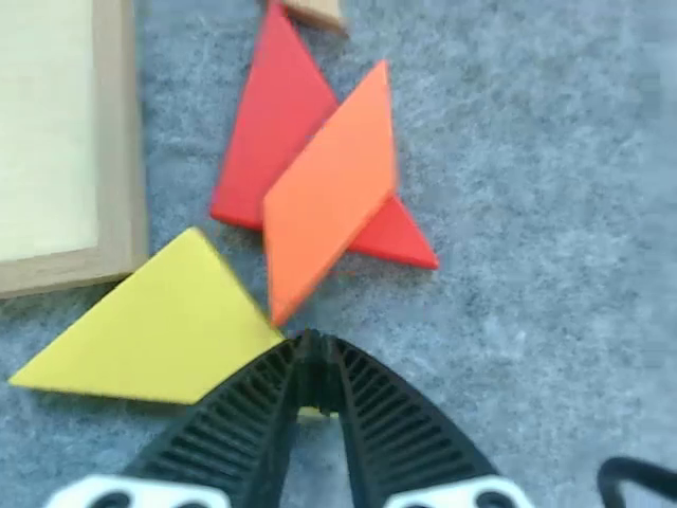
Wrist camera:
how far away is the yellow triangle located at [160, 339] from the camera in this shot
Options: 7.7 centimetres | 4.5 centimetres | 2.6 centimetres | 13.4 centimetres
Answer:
13.4 centimetres
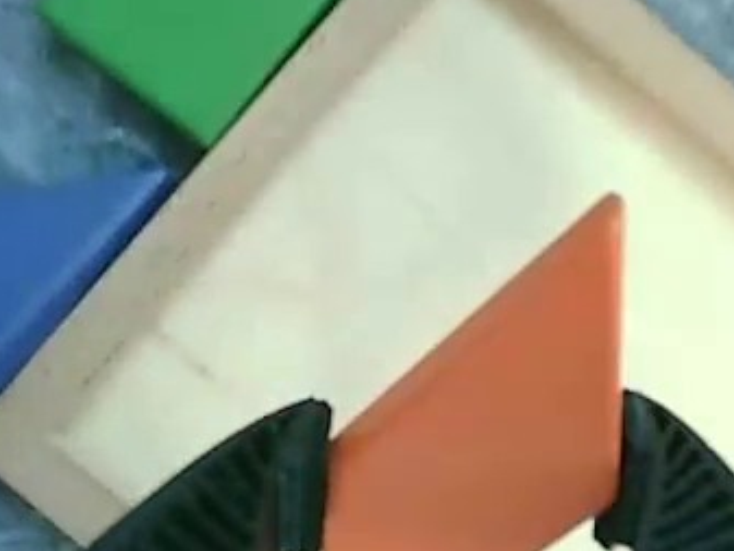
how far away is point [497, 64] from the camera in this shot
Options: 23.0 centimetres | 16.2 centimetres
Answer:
16.2 centimetres
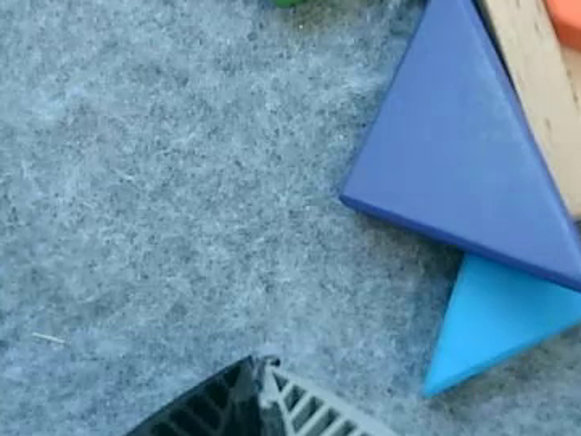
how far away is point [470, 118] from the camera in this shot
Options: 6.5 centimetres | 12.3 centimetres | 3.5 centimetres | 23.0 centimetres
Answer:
12.3 centimetres
